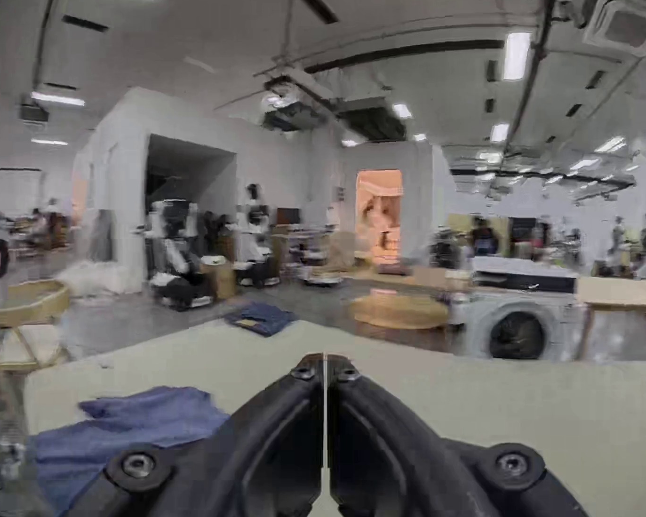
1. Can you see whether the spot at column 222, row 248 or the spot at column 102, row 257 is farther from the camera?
the spot at column 222, row 248
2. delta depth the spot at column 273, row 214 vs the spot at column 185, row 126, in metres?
1.74 m
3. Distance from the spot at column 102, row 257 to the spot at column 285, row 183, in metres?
4.16 m
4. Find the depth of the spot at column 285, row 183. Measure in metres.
6.01 m
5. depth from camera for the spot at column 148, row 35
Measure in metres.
3.55 m
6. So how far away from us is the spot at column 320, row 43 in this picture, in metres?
4.63 m
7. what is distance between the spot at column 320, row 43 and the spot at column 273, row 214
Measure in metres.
4.04 m
